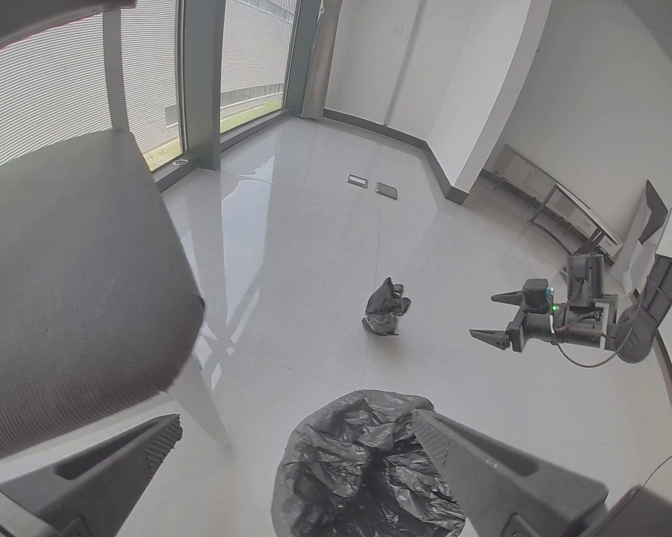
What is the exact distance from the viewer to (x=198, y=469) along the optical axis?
319 mm

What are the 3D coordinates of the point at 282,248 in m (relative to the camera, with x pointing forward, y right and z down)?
(0.796, -0.172, -0.066)

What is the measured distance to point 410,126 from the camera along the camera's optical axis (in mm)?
2371

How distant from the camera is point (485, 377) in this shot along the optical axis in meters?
0.671

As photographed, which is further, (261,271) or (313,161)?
(313,161)

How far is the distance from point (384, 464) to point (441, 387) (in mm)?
410

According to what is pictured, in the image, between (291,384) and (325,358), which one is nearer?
(291,384)

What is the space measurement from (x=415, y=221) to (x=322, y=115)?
5.423 ft

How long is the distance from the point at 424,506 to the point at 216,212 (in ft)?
3.167

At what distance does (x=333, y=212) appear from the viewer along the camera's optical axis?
3.412ft

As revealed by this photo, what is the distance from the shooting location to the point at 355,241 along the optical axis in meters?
0.936

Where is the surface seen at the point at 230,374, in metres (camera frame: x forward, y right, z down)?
(0.472, -0.222, 0.228)

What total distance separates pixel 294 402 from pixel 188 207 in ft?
2.539

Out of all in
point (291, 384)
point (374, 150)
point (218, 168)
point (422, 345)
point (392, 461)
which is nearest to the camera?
point (392, 461)

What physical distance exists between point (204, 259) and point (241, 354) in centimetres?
32.9

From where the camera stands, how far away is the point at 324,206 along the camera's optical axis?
105.1cm

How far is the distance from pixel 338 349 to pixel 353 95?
252.8cm

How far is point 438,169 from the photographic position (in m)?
1.862

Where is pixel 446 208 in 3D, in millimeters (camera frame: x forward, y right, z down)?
(1452, 661, -359)

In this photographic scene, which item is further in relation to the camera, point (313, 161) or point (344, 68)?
point (344, 68)

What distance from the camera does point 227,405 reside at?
42.3cm

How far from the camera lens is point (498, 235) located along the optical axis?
4.801 feet

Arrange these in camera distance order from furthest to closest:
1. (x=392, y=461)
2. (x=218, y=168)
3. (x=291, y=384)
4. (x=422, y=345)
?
(x=218, y=168)
(x=422, y=345)
(x=291, y=384)
(x=392, y=461)
